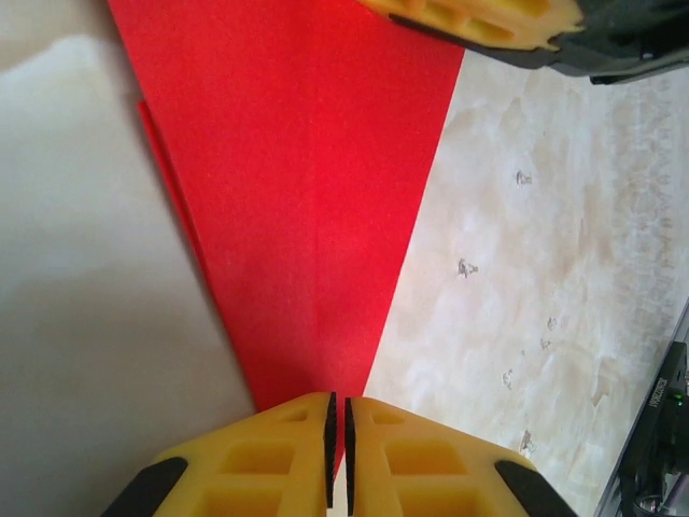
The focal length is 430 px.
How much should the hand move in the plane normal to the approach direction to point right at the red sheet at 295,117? left: 1 centimetre, up: 6 centimetres
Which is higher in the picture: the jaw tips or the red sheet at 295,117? the red sheet at 295,117
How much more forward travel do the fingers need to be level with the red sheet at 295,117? 2 centimetres
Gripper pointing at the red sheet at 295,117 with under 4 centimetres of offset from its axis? no
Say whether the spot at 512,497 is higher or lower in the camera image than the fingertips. lower
